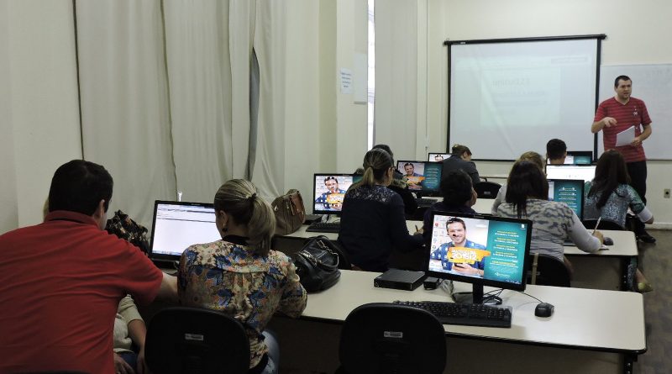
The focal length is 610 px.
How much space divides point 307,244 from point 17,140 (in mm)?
1411

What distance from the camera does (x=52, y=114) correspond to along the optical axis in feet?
9.29

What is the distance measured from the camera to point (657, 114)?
26.7 ft

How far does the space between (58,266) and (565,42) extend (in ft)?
27.1

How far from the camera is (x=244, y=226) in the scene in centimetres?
222

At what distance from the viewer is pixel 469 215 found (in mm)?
2584

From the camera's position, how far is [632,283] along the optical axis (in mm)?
4227

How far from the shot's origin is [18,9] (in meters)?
2.62

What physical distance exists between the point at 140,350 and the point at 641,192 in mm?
6556

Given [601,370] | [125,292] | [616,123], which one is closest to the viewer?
[125,292]

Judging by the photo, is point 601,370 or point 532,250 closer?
point 601,370

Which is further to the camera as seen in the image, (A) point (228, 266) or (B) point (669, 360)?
(B) point (669, 360)

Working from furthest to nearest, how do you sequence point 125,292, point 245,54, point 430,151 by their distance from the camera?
point 430,151 → point 245,54 → point 125,292

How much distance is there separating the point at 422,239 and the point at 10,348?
7.82ft

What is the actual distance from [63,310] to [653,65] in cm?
834

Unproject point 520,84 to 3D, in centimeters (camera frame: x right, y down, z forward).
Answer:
(271, -150, 897)

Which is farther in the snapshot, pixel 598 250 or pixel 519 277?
pixel 598 250

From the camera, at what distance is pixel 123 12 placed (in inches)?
129

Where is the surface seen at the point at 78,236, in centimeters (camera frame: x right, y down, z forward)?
(-79, 15, 189)

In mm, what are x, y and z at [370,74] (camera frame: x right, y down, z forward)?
(405, -1339, 7270)

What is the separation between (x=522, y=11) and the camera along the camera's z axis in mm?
8844

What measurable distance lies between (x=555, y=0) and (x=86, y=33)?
7360 millimetres

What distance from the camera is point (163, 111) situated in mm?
3654
